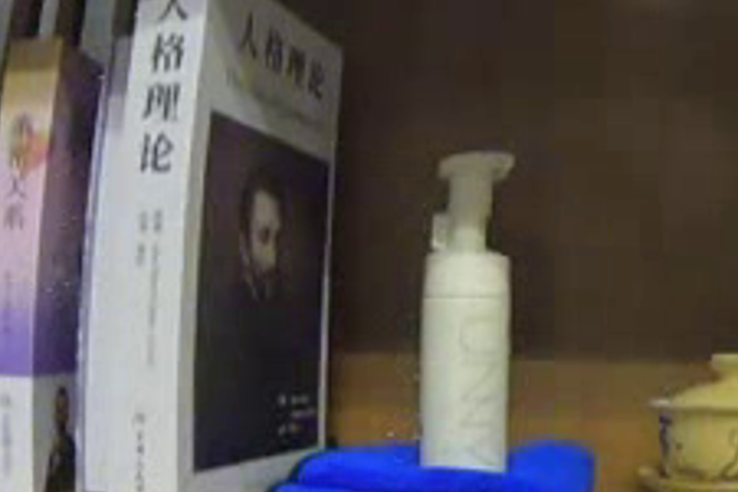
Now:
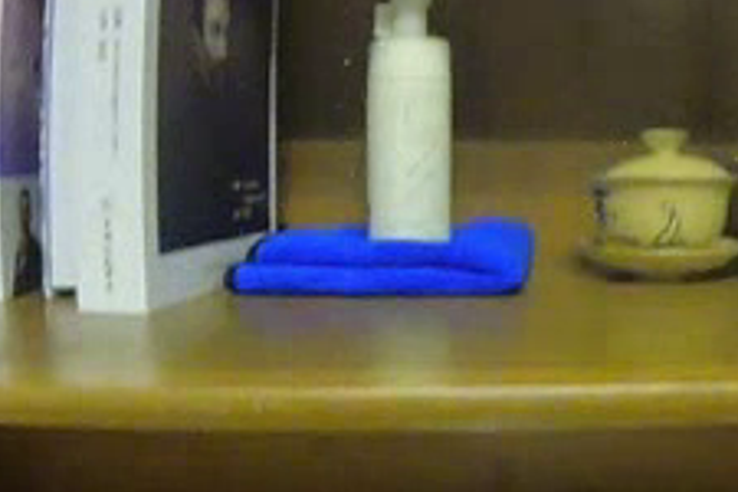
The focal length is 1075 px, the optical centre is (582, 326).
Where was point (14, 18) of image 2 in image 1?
[55, 208]
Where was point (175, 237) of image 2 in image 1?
[212, 455]
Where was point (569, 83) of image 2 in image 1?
[635, 298]
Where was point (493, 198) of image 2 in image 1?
[553, 421]
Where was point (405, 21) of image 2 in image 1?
[462, 233]
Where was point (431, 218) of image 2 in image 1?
[486, 444]
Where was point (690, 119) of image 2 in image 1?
out of view
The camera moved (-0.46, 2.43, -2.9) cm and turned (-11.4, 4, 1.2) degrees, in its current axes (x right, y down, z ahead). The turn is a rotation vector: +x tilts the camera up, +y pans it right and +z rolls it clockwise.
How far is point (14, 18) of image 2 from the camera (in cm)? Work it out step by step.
Same point in image 1: (55, 208)
Lens distortion: too large to triangulate
Depth by eye ≈ 44.5 cm
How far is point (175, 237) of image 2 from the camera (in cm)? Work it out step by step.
Same point in image 1: (212, 455)
Lens distortion: too large to triangulate
Depth by eye ≈ 45.8 cm
